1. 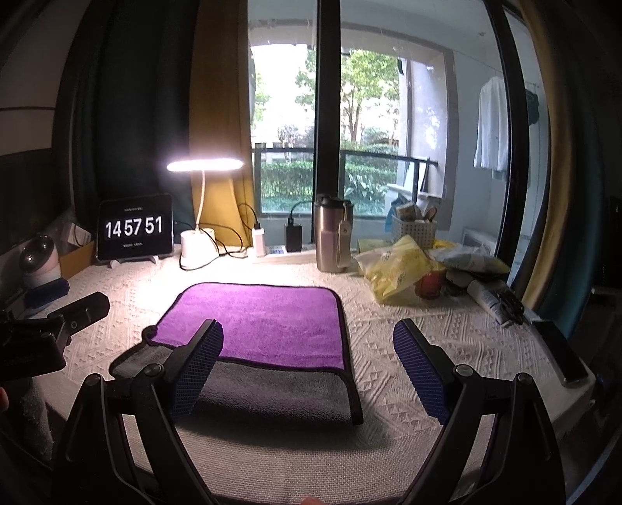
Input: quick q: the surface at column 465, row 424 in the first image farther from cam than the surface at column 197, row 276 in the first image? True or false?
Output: False.
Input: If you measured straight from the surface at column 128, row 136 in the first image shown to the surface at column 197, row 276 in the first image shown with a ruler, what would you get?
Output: 0.49 m.
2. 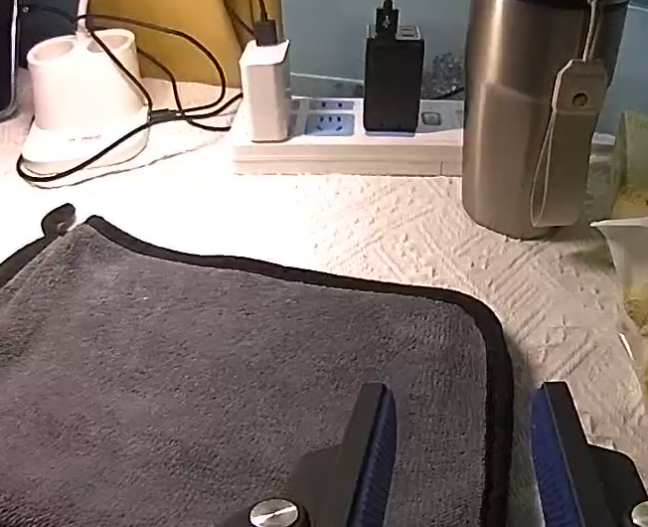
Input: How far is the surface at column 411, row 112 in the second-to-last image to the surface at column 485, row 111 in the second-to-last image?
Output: 1.18 m.
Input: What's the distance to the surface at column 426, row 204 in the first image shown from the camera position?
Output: 2.08 m.
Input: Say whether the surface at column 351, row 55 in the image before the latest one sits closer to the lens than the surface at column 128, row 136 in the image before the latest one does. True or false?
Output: False.
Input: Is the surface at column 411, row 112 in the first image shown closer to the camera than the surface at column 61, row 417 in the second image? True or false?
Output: False.
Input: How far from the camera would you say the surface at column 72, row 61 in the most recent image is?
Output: 0.43 m.
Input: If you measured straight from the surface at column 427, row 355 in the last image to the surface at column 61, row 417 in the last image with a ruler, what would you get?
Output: 0.18 m.
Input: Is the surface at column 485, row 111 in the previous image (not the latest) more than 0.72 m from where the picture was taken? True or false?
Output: True.
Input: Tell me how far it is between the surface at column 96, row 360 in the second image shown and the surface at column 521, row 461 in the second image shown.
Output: 0.21 m.
